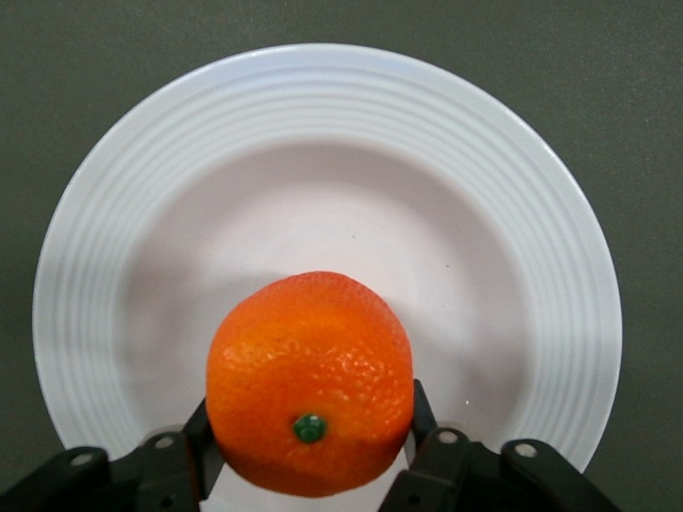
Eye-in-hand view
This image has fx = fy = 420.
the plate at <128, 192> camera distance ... 15.3 cm
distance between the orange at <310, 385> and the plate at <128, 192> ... 10.2 cm
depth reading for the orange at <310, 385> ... 10.8 cm
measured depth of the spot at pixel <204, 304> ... 17.6 cm
